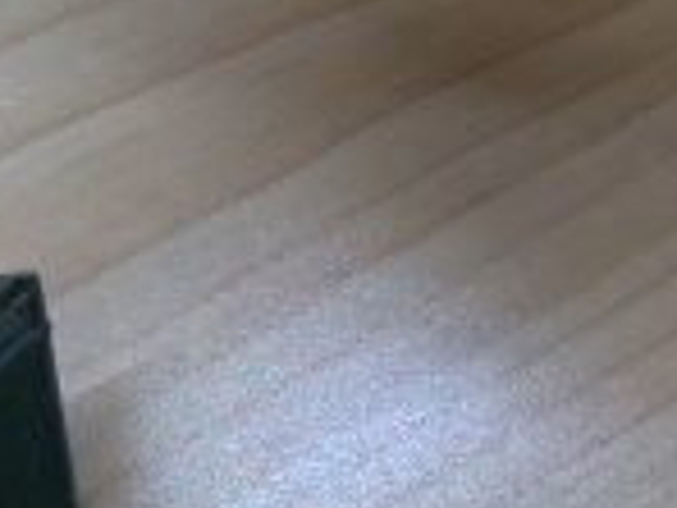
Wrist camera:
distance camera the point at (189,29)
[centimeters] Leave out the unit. 12.7
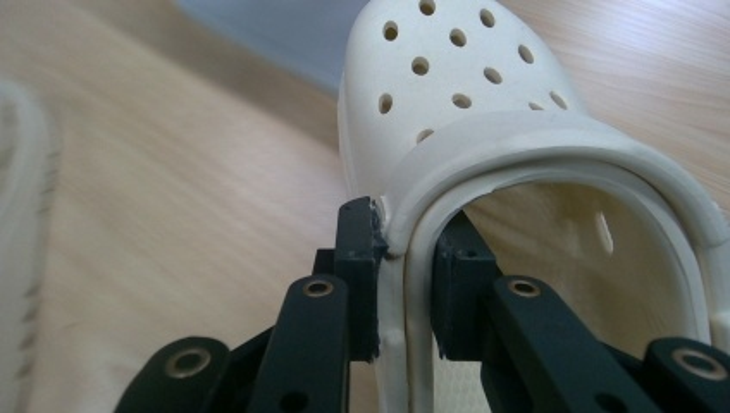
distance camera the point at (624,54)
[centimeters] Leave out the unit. 28.7
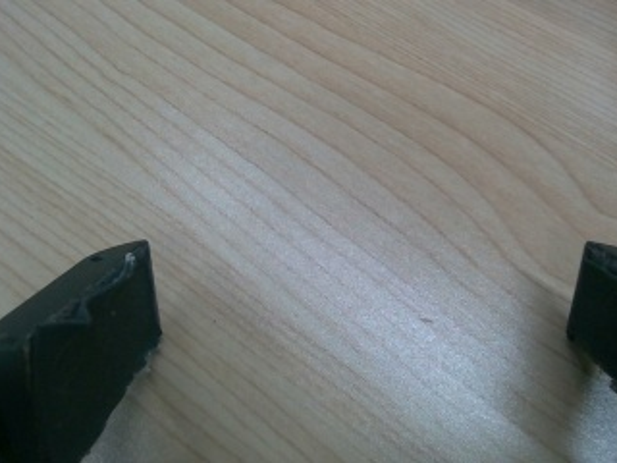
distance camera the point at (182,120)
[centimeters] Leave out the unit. 12.8
